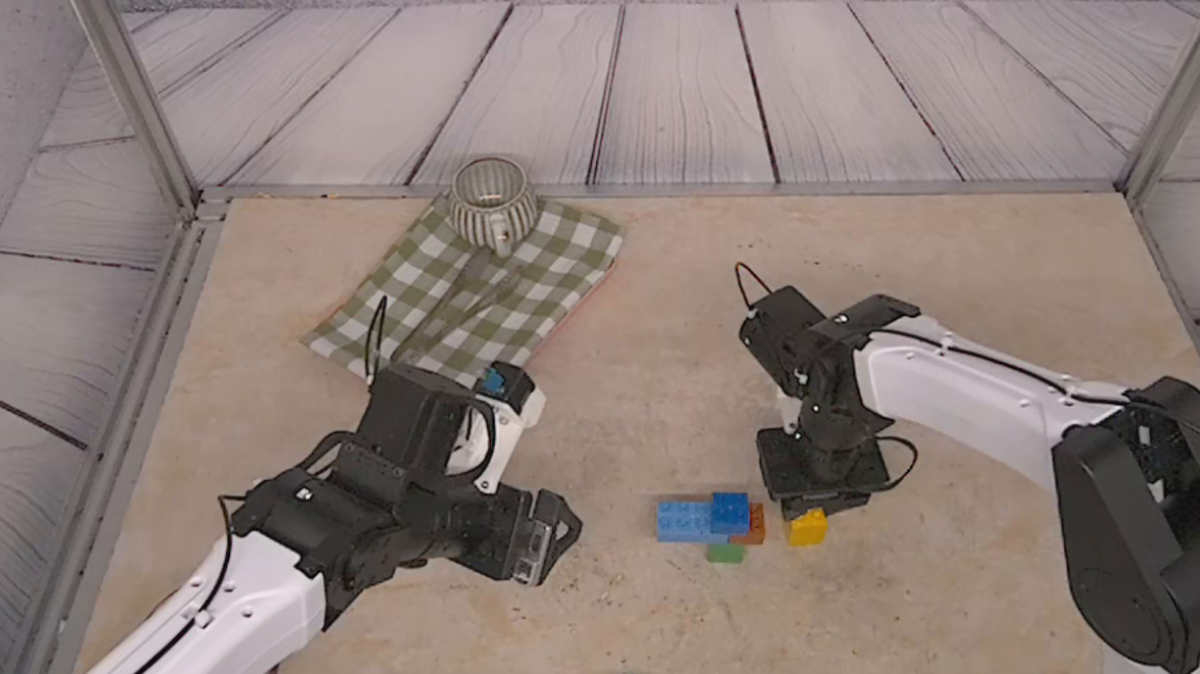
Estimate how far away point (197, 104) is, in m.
1.17
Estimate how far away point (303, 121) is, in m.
1.20
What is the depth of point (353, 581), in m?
0.57
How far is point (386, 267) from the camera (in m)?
1.14
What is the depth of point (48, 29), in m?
1.00
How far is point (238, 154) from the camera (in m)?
1.24
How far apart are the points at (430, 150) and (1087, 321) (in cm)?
78.5
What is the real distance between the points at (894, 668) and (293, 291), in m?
0.73
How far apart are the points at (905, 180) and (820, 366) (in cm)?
62.6
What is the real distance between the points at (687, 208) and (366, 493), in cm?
68.4
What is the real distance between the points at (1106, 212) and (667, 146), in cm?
54.3
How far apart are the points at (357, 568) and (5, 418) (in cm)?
53.1
